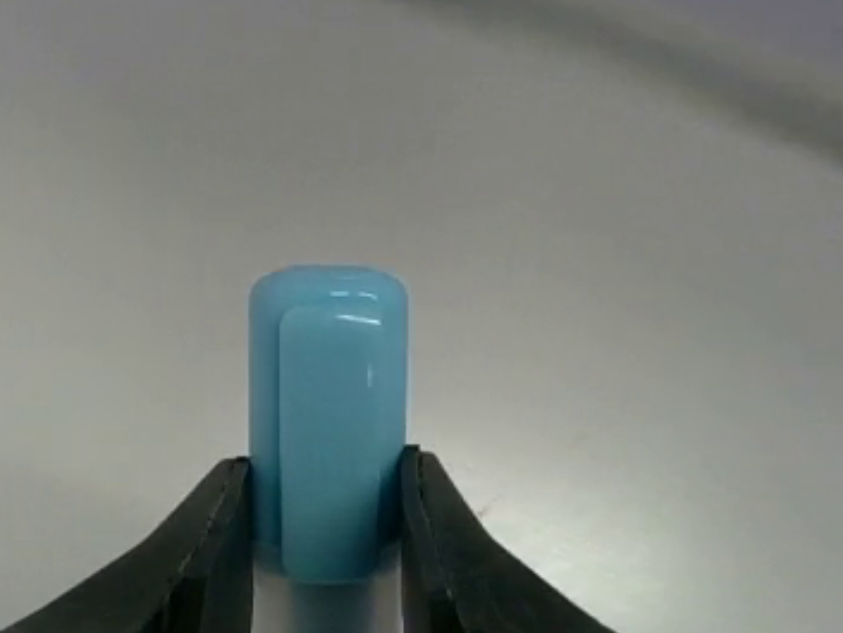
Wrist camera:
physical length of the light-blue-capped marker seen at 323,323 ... 0.047 metres
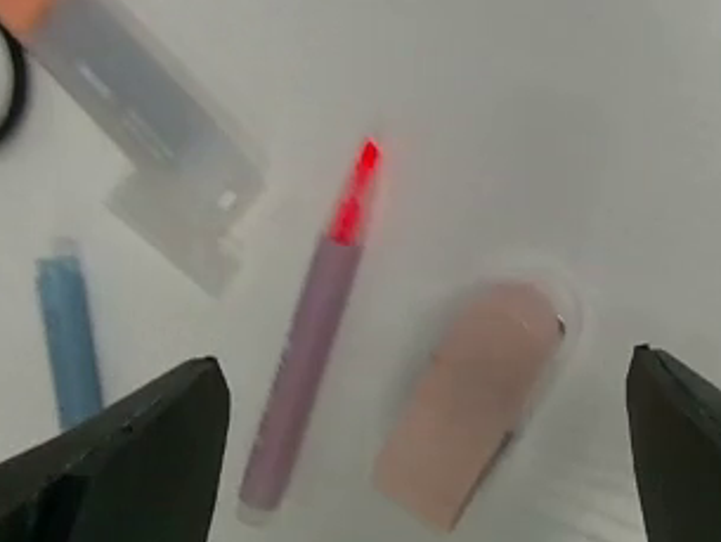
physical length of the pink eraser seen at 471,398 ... 0.061 metres
